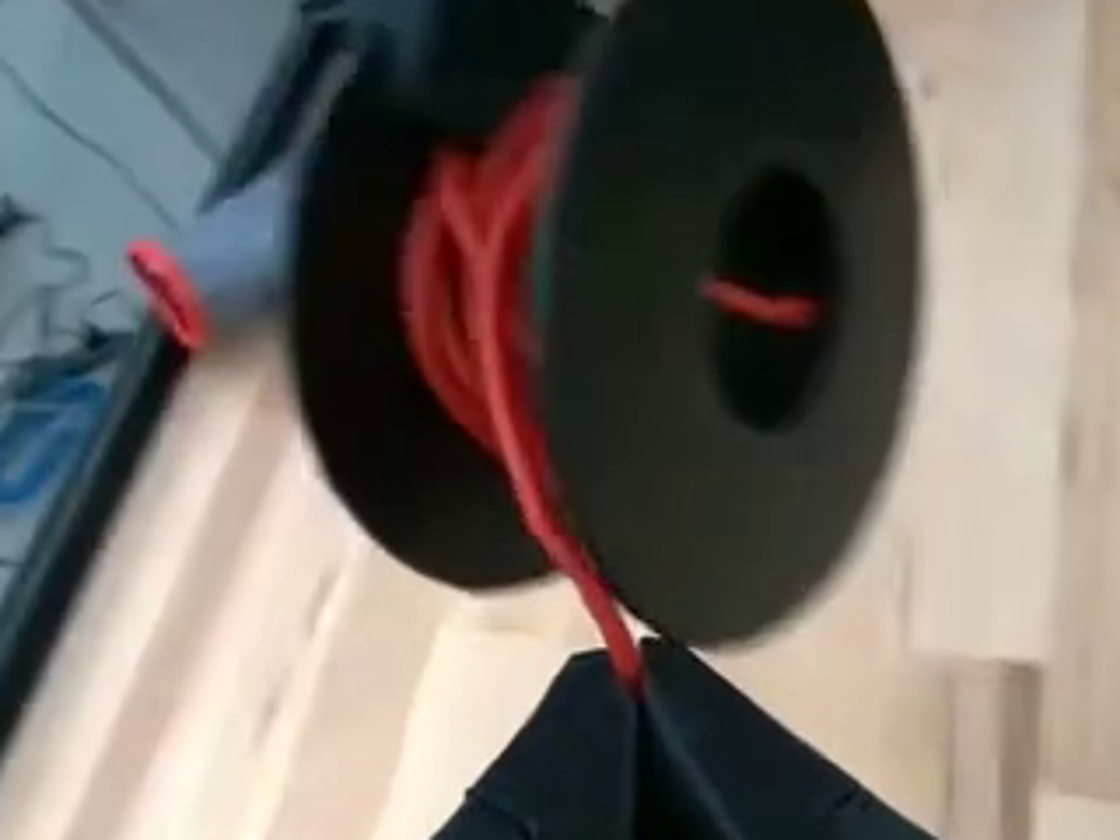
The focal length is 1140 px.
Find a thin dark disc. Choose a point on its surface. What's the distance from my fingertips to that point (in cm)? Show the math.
Where the fingertips would meet: at (639, 703), depth ≈ 11.0 cm
Thin dark disc: at (421, 488), depth ≈ 11.8 cm
Forward = object depth - fingertip depth = 11.8 - 11.0 = 0.8 cm
Right of the fingertips ≈ -2.2 cm
Down from the fingertips ≈ -2.1 cm
Straight-line distance = √(forward² + right² + down²) = √(0.8² + (-2.2)² + (-2.1)²) = 3.1 cm
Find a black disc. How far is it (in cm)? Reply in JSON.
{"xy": [740, 148], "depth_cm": 10.2}
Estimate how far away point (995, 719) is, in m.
0.268
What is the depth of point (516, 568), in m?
0.123
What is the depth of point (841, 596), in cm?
30.3
